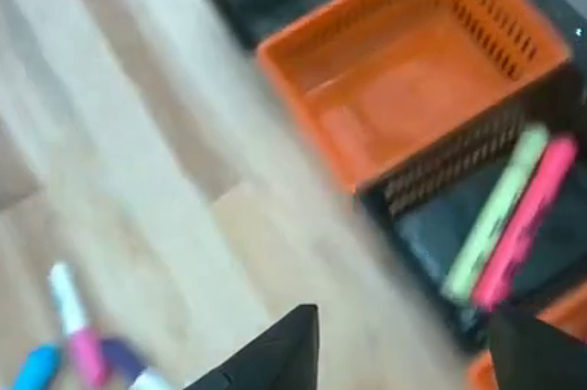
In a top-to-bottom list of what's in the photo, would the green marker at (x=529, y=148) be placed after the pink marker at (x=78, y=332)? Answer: no
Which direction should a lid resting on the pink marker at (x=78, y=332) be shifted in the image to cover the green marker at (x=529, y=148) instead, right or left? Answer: right
